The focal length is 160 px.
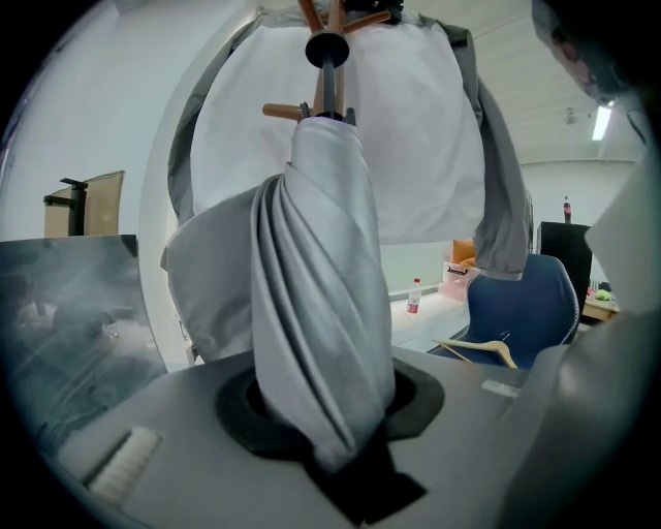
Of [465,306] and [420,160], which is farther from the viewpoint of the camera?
[465,306]

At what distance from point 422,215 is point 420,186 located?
1.31 inches

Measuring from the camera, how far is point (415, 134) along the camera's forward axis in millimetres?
133

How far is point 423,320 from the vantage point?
2.473 ft

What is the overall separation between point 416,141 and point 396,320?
810mm

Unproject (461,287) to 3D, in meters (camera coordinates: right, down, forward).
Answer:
(1.026, 0.194, 1.018)

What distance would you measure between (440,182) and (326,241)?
6.30 inches

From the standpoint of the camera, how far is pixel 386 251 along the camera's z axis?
36.05 inches

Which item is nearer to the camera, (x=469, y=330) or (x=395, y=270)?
(x=469, y=330)

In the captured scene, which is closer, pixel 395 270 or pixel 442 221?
pixel 442 221

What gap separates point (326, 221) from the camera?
0.074 metres

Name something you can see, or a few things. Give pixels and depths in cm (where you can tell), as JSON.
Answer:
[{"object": "white garment", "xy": [425, 133], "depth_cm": 12.9}, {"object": "blue chair", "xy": [522, 299]}, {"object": "folded grey umbrella", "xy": [319, 278]}, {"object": "wooden coat rack", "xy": [332, 20]}]

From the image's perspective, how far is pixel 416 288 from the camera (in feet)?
2.664

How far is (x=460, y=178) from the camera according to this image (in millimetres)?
130

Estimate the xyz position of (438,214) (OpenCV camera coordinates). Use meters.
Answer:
(0.119, -0.055, 0.150)

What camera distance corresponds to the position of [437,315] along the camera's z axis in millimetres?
802

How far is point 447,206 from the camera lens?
0.471 feet

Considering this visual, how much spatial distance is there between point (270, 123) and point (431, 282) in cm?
138.7
